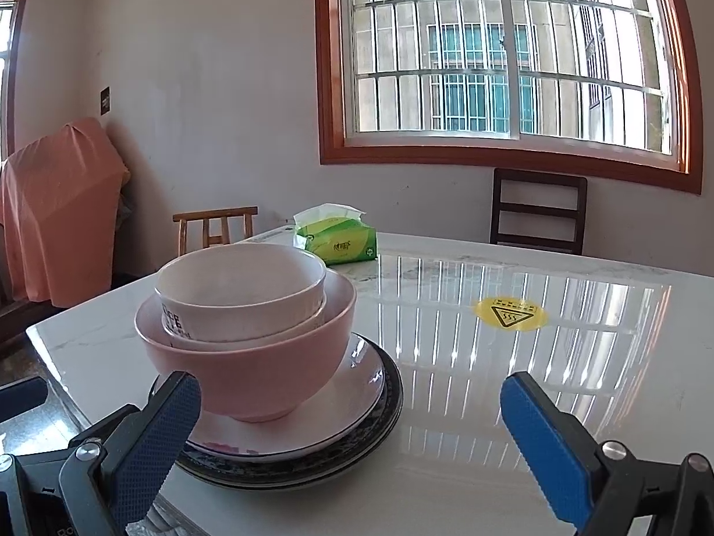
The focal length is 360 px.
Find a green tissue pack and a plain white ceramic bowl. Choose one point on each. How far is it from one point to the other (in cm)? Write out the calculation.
Green tissue pack: pixel (330, 231), depth ~ 61.4 cm
Plain white ceramic bowl: pixel (243, 291), depth ~ 24.9 cm
Difference across the image ~ 9.4 cm
Depth difference = 61.4 - 24.9 = 36.5 cm
Distance = sqrt(difference across the image**2 + depth difference**2) = sqrt(9.4**2 + 36.5**2) = 37.7 cm
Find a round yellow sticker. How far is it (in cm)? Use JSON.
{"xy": [521, 315], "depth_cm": 41.2}
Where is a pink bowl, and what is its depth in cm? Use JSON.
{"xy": [259, 383], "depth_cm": 17.9}
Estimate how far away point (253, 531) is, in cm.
16.2
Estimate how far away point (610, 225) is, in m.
1.020
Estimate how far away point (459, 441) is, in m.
0.229
